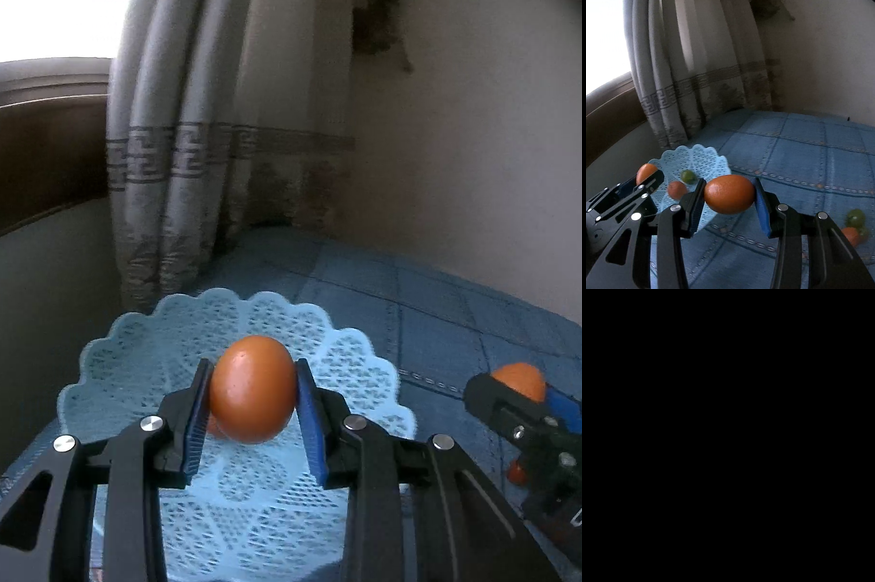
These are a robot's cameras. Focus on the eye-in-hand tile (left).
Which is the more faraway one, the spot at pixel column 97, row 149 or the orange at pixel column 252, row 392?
The spot at pixel column 97, row 149 is the more distant one.
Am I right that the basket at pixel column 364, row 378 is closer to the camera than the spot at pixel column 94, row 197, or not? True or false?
True
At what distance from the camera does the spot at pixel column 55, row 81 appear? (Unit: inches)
Approximately 7.8 inches.
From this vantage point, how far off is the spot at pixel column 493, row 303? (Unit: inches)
I'd say 17.0 inches.
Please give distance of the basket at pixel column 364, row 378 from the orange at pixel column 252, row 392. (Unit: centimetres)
Approximately 13.3 centimetres.
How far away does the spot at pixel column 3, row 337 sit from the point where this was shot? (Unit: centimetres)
Roughly 17.4 centimetres from the viewpoint.
